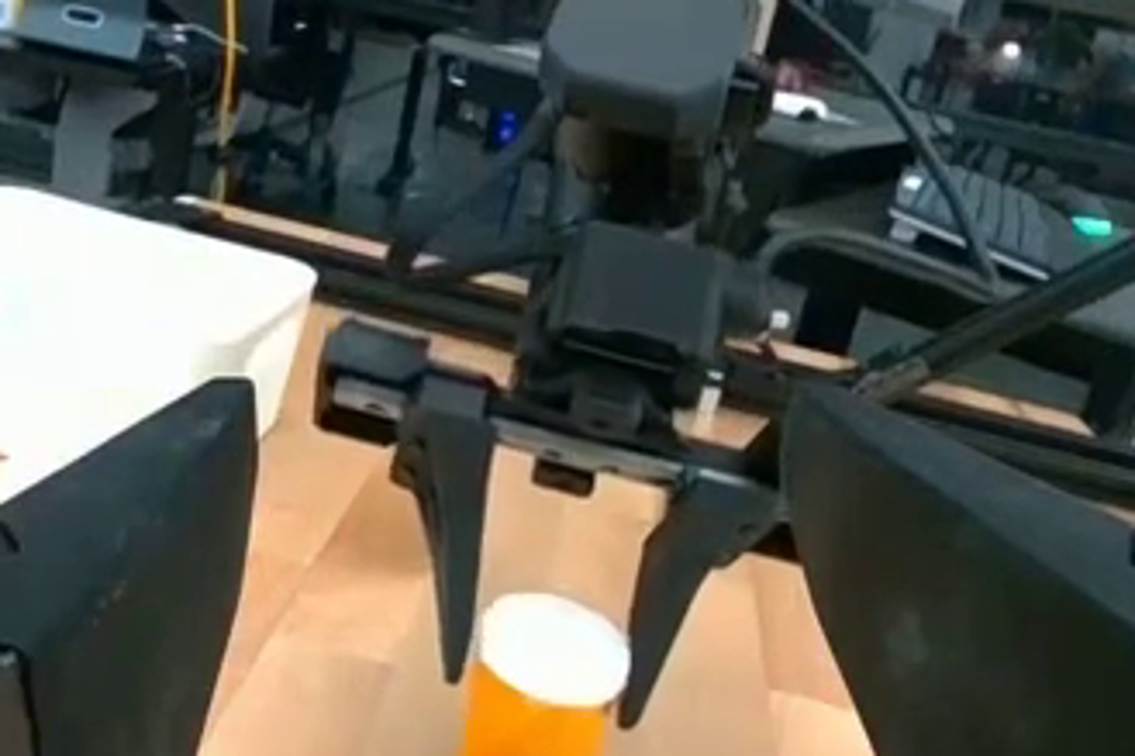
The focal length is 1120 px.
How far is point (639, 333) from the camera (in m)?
0.335
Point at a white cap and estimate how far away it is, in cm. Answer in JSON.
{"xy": [553, 647], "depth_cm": 33.8}
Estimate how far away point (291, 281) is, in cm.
58.0
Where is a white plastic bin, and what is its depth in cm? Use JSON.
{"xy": [46, 315], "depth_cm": 60.6}
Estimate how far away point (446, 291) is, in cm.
81.6
